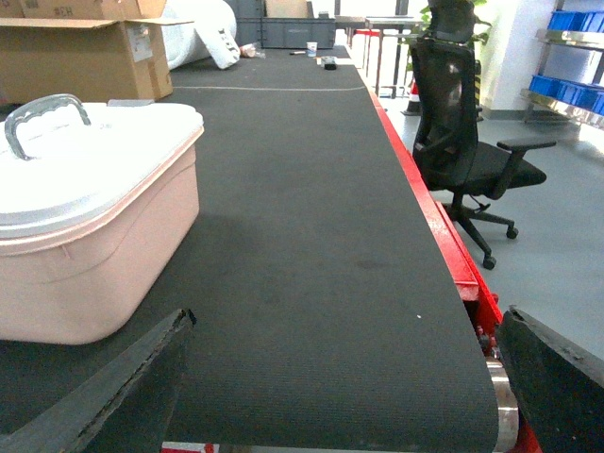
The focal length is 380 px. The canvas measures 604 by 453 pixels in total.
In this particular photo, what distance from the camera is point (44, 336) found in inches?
13.55

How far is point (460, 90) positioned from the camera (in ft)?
4.760

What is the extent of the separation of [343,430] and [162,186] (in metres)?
0.305

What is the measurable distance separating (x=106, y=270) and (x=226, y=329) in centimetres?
12.8

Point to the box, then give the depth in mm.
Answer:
(85,255), 301 mm

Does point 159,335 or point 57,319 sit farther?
point 57,319

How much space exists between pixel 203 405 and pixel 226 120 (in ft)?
2.927

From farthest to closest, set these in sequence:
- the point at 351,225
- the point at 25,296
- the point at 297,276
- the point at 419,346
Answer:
the point at 351,225, the point at 297,276, the point at 419,346, the point at 25,296

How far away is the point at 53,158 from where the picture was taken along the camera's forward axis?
1.167 feet

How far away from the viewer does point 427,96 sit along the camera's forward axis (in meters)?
1.726

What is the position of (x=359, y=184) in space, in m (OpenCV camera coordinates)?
(0.095, -0.096, 0.704)

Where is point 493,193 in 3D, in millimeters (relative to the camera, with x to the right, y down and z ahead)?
(837, -191, 1701)

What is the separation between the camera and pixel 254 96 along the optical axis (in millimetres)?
1354

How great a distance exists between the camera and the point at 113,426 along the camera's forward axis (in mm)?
71

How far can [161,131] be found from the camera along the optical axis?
431 millimetres

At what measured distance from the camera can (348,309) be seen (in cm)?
41.5

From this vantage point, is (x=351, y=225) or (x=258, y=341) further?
(x=351, y=225)

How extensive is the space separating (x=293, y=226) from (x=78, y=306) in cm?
31.0
